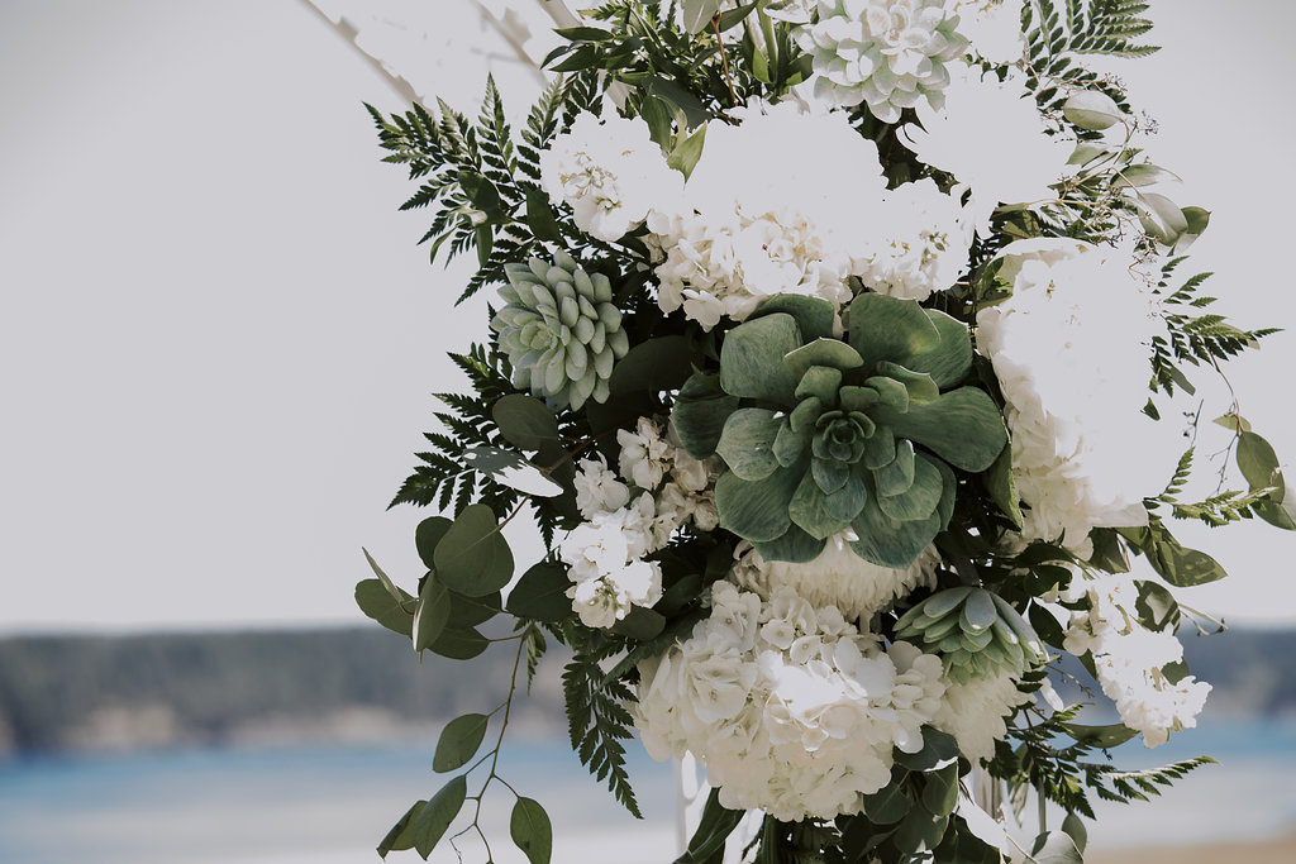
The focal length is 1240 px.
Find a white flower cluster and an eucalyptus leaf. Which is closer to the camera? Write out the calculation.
White flower cluster: pixel (1076, 387), depth ≈ 60.2 cm
Eucalyptus leaf: pixel (511, 471), depth ≈ 67.8 cm
Depths: 60.2 < 67.8
Answer: white flower cluster
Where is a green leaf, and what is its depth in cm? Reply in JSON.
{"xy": [953, 428], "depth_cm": 61.5}
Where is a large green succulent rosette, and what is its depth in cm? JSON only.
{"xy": [841, 426], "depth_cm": 61.7}
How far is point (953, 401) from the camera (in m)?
0.613
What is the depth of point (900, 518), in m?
0.613
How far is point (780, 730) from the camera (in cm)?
63.4
